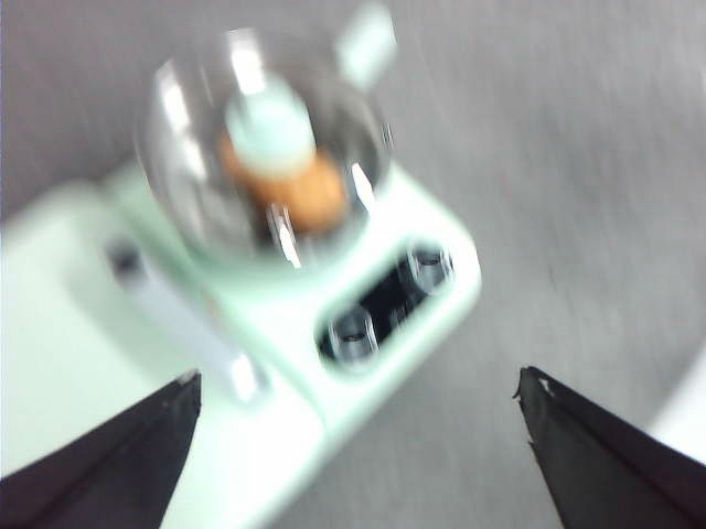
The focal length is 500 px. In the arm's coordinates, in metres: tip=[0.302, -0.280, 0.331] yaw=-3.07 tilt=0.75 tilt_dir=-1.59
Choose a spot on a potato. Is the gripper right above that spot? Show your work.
Potato: at (314, 194)
Going straight down, the gripper lands at: (334, 441)
Gap right in the picture ~ -0.018 m
Gap up in the picture ~ 0.147 m
Picture right, in the arm's axes = (cos(yaw), sin(yaw)) = (cos(-3.07), sin(-3.07)) = (-0.997, -0.072)
Picture up, in the arm's axes = (-sin(yaw), cos(yaw)) = (0.072, -0.997)
Move = gap right * picture right + gap up * picture up = -0.018 * (-0.997, -0.072) + 0.147 * (0.072, -0.997) = (0.029, -0.145) m
New position = tip + move = (0.302, -0.280) + (0.029, -0.145) = (0.331, -0.425) m
Length of the move = sqrt(0.029**2 + (-0.145)**2) = 0.148 m
Lined up (within 0.02 m)? 0.148 >= 0.02, so no
